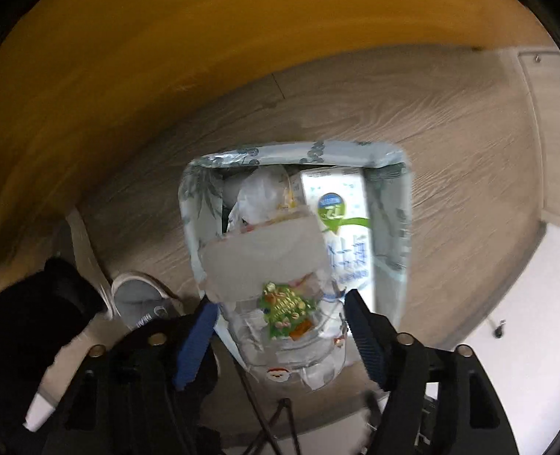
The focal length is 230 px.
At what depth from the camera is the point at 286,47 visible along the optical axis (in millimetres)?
206

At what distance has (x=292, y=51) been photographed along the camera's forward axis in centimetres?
22.5

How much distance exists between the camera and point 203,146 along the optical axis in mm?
320

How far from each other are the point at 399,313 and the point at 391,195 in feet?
0.466

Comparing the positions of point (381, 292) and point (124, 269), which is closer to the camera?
point (381, 292)

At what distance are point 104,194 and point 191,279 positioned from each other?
0.722 ft

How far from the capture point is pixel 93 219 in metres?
0.309

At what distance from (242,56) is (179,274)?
345 millimetres

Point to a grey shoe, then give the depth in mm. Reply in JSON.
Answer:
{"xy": [143, 303], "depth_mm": 332}

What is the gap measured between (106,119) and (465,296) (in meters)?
0.906

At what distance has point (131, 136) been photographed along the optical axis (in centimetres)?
23.5

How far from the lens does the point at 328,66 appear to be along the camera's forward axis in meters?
0.314

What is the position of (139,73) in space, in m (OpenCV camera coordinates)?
(-0.107, -0.120, 0.119)

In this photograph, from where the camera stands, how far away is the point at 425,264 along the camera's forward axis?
451 millimetres

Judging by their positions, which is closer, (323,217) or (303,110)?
(323,217)

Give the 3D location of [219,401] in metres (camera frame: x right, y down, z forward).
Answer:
(-0.175, 0.498, 0.494)

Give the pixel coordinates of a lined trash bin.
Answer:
[205, 196]

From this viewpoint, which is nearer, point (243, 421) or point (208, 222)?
point (208, 222)

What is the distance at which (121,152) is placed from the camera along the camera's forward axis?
0.859ft
